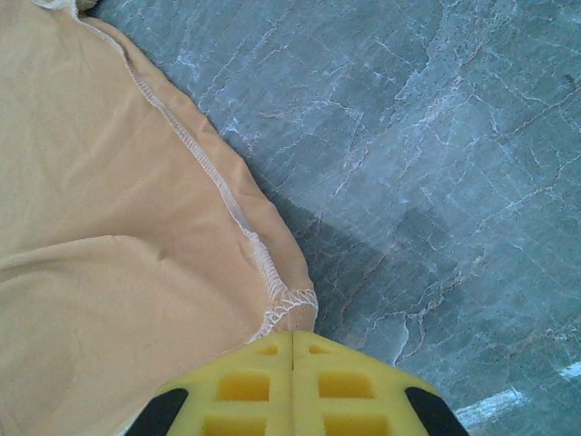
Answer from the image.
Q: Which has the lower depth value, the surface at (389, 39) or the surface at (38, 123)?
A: the surface at (389, 39)
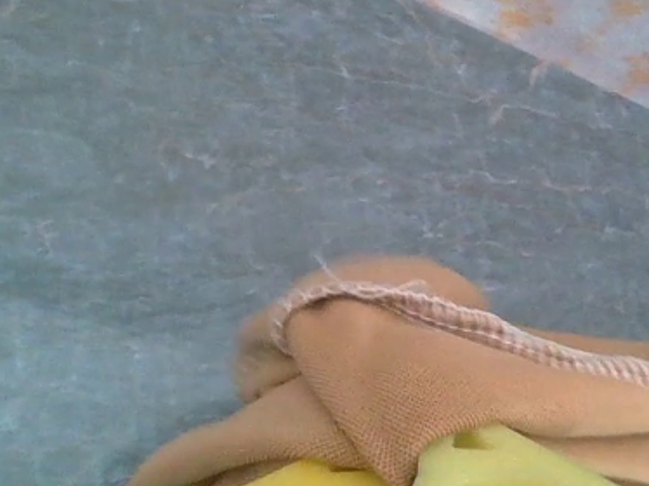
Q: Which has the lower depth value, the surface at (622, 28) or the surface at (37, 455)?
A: the surface at (37, 455)
